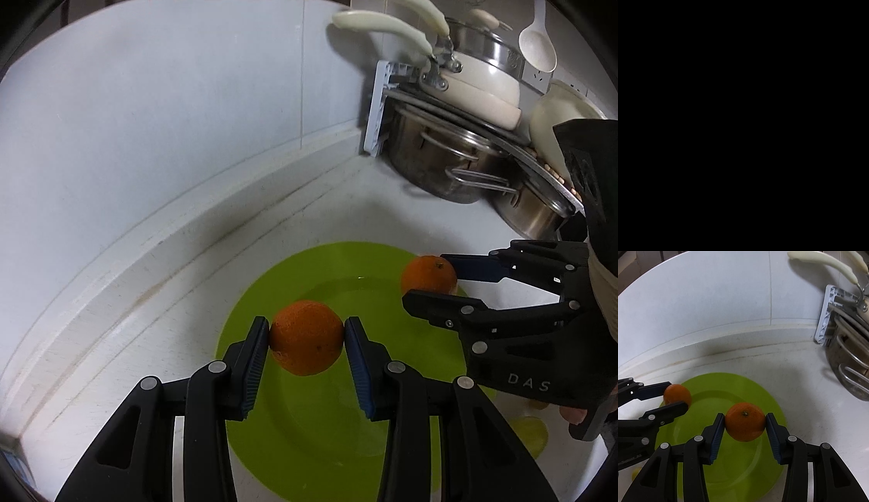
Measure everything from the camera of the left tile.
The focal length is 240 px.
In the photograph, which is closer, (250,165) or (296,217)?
(250,165)

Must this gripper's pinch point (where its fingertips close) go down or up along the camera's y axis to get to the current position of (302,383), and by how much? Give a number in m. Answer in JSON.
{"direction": "down", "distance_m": 0.049}

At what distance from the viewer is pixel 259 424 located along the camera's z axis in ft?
0.41

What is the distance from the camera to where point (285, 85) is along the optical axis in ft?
0.64

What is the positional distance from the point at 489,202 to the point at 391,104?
23.4 centimetres

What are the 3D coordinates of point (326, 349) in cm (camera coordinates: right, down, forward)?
(0.9, 3.9, 10.3)

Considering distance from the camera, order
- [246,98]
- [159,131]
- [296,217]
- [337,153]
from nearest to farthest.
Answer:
1. [159,131]
2. [246,98]
3. [296,217]
4. [337,153]

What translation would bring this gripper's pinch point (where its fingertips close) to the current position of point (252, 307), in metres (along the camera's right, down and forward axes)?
(-0.040, -0.001, 0.041)

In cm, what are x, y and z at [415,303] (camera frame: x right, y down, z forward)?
(6.5, 2.4, 13.0)

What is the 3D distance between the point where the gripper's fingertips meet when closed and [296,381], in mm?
53

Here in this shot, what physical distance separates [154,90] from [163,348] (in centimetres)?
20.2

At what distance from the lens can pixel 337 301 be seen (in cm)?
19.2

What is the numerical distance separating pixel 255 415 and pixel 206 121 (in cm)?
22.4

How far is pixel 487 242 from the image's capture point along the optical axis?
25.2 cm

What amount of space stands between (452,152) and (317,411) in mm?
310

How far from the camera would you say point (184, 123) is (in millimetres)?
147

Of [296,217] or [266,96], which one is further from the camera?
[296,217]

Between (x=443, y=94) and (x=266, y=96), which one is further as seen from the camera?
(x=443, y=94)

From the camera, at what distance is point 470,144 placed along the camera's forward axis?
0.699 feet

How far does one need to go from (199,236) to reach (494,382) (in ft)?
0.79

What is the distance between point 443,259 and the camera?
142mm

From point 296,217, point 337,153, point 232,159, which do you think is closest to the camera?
point 232,159

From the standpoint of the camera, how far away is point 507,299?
199mm

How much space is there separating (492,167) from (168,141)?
15.31 inches

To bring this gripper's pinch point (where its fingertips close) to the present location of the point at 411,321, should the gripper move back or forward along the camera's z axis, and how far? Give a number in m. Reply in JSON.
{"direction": "forward", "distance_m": 0.050}

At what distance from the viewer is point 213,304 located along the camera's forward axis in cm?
19.3

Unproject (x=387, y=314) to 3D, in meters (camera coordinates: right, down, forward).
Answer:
(0.067, 0.043, 0.185)
